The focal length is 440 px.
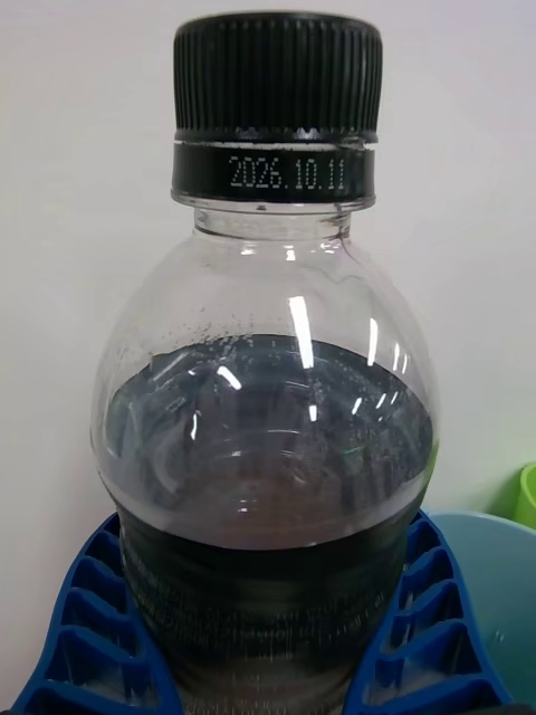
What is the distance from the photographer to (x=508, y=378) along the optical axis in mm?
339

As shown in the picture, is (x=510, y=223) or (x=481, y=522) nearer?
(x=510, y=223)

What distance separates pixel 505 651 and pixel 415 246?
31.7 cm

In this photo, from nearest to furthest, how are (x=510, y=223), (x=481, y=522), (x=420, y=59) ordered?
(x=420, y=59)
(x=510, y=223)
(x=481, y=522)

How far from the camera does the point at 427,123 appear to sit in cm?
23.7

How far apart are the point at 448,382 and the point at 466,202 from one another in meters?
0.121

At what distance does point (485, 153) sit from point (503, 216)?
4.3cm

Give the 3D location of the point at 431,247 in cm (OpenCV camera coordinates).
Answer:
(9.9, -6.8, 26.3)

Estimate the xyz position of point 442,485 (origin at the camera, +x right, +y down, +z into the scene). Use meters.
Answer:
(0.143, 0.102, 0.355)

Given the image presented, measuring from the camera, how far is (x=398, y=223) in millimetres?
248

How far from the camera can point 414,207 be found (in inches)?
9.83

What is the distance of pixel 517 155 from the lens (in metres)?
0.268

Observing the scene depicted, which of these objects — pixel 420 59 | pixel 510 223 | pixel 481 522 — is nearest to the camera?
pixel 420 59

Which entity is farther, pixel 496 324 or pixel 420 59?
pixel 496 324

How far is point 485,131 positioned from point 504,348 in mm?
151

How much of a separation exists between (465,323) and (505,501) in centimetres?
21.1

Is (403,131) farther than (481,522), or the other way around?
(481,522)

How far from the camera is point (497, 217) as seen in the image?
0.908 ft

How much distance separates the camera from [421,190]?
24.8 cm

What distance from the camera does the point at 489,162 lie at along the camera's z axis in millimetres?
261

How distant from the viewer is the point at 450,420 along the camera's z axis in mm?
327

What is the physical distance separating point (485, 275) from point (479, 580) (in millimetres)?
230

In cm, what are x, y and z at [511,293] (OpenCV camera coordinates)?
(17.2, -4.7, 30.6)
